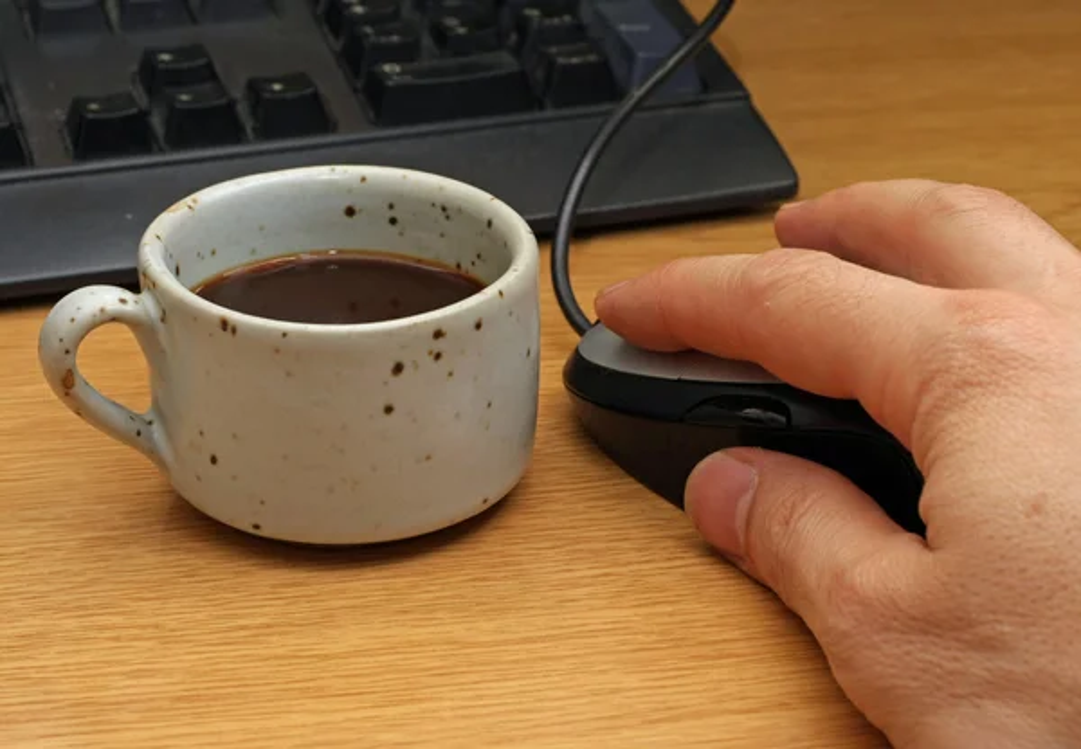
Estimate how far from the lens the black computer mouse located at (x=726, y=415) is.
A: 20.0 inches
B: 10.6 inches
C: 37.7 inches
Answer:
A
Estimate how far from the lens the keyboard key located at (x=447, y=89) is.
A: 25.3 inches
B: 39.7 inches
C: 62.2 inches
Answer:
A
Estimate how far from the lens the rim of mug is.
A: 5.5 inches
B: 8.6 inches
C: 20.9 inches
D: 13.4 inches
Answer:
C
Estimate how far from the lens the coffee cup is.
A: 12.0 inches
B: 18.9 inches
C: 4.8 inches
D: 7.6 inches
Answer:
B
